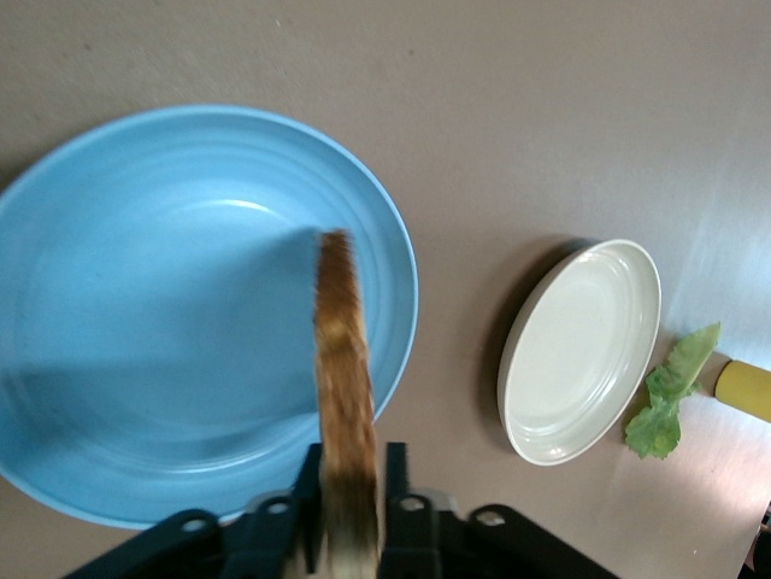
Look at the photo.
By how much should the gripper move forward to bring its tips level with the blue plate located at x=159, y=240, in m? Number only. 0.044
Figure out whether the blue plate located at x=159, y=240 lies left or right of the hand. left
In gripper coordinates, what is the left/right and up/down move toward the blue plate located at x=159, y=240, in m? left by 0.089, up by 0.082
